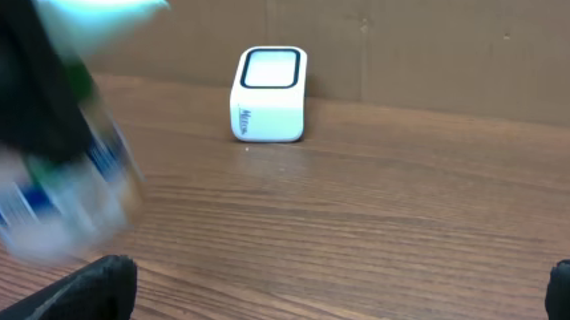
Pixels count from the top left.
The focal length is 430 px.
From this photo, how wide is the small white box-shaped plastic scanner near [269, 89]? Round it. 9 cm.
